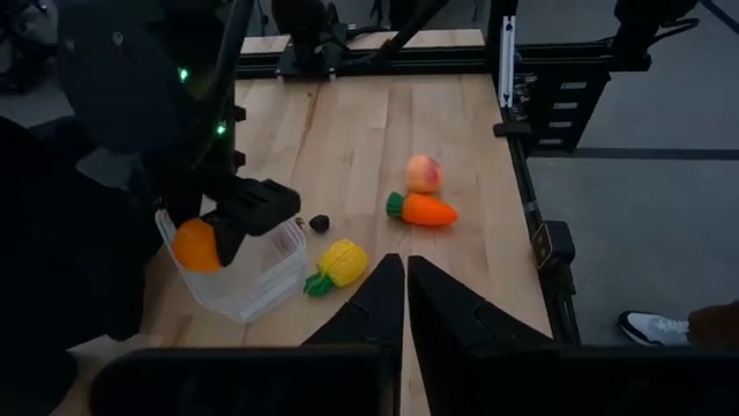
What would you say the width of the carrot @ x=419, y=208 is (cm)? Tell me briefly.
The carrot @ x=419, y=208 is approximately 3.9 cm in width.

Along whichever side is longest, how long is the carrot @ x=419, y=208 (cm)? Tell me briefly.
Tip to tip, the carrot @ x=419, y=208 measures about 9.2 cm.

Find the depth of the carrot @ x=419, y=208. Report lengths in cm. Tell me briefly.
The carrot @ x=419, y=208 is at a depth of 48.1 cm.

